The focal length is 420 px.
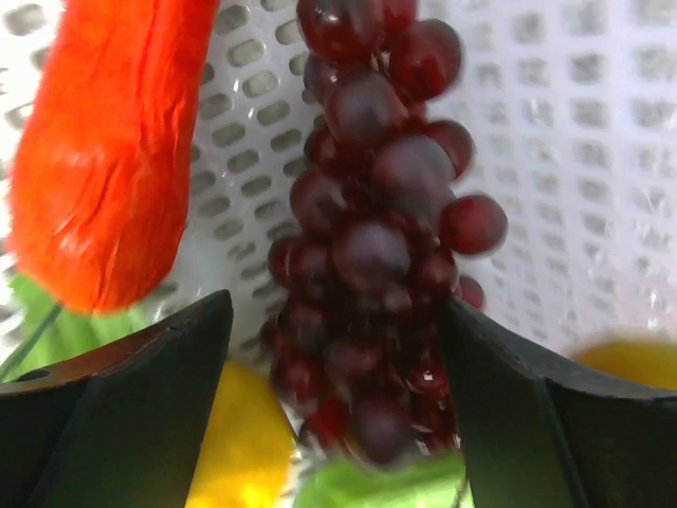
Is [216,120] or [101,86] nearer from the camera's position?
[101,86]

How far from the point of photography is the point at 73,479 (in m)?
0.068

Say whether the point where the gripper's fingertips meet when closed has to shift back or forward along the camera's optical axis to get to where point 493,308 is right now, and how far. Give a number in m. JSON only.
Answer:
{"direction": "forward", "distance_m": 0.045}

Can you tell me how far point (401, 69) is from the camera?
103 mm

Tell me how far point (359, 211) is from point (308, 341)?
4.4 centimetres

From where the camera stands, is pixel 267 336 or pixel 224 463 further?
pixel 267 336

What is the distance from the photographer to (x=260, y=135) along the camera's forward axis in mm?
134

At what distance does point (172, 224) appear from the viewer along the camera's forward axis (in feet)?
0.366

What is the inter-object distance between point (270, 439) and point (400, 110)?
4.35 inches

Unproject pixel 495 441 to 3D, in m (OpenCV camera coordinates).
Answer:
(0.033, 0.041, 0.090)

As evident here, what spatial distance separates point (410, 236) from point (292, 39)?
0.069 metres

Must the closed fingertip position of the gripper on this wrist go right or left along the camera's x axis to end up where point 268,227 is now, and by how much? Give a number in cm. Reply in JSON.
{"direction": "left", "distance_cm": 2.3}

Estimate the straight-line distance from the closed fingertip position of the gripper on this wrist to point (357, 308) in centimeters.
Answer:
3.1

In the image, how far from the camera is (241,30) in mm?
118

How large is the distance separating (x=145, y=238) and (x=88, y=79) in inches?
1.51

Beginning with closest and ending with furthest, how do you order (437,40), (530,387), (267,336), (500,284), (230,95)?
1. (530,387)
2. (437,40)
3. (230,95)
4. (267,336)
5. (500,284)

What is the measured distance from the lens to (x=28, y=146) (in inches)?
3.69

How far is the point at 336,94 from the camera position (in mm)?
102

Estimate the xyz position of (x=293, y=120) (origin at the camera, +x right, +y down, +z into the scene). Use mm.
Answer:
(-17, -42, 134)

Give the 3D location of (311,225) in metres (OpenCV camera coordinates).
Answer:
(-0.010, -0.007, 0.116)

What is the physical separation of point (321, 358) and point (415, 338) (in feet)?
0.098

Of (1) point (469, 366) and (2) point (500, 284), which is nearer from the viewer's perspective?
(1) point (469, 366)

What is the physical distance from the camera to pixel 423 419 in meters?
0.126

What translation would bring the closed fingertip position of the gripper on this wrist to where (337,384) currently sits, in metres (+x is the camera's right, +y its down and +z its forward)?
(0.003, 0.021, -0.025)

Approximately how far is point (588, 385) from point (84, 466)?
3.38 inches

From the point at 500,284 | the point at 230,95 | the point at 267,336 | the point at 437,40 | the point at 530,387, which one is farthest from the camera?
the point at 500,284

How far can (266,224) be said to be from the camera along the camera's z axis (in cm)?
14.7
